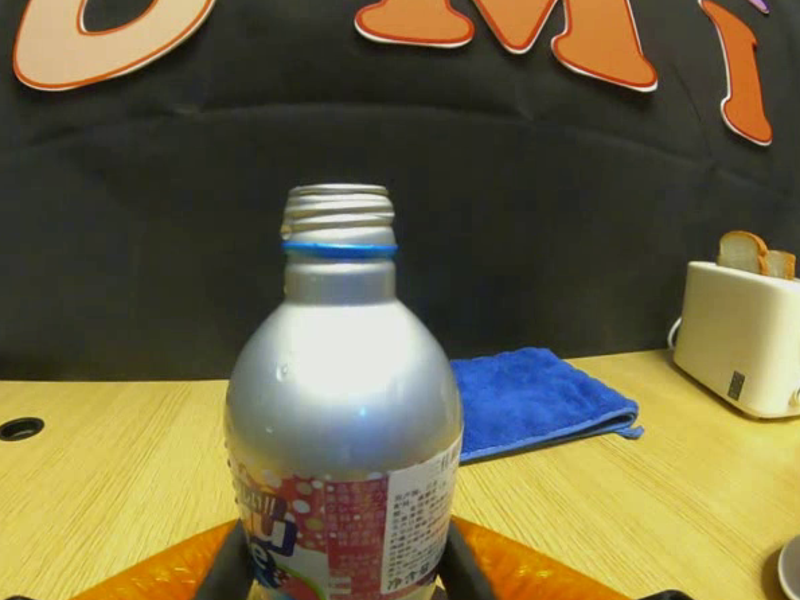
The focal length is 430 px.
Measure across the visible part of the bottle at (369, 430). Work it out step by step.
True span ≈ 5.4 cm
Endpoints: (226, 430), (460, 430)
Span in pixels = 460 - 226 = 234 px
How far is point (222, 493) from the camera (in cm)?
25.5
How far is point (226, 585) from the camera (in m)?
0.096
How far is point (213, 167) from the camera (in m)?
0.341
